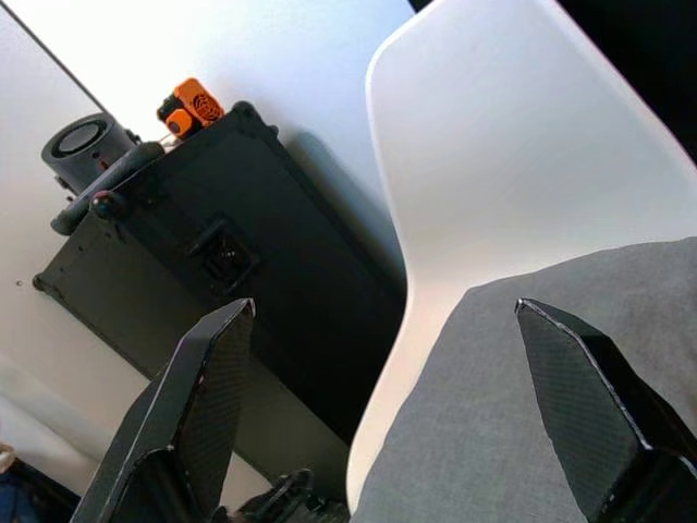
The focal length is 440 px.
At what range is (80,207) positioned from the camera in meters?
0.615

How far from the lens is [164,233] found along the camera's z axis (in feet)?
1.999

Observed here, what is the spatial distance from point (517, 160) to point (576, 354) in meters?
0.440

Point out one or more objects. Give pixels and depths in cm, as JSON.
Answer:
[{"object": "black case", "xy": [218, 250], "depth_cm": 66.4}]

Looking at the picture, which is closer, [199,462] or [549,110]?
[199,462]

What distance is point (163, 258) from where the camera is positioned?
0.597 m

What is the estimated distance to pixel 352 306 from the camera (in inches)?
33.32

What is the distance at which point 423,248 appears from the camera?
620 mm

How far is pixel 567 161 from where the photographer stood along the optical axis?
0.450m

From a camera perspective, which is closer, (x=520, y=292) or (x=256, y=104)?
(x=520, y=292)

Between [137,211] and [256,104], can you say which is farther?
[256,104]

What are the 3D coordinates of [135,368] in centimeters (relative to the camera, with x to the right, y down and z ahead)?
(-45.1, 23.7, 92.0)

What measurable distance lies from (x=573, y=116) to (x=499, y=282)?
18.4cm

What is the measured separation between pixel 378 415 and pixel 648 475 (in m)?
0.516

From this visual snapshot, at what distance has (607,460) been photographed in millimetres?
75

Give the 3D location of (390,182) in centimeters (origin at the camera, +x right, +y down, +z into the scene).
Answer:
(5.5, -9.9, 59.3)

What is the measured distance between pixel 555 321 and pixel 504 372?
318 millimetres

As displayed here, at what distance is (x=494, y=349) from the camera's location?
41.7 cm
